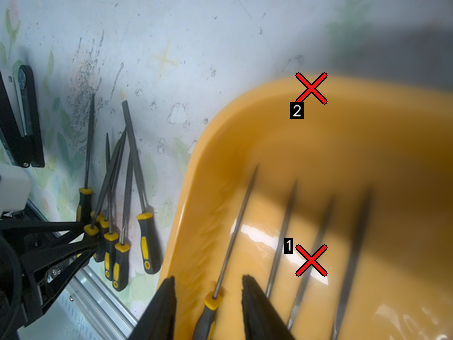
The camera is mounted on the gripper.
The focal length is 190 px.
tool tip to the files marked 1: 3.3 inches
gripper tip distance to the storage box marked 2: 3.7 inches
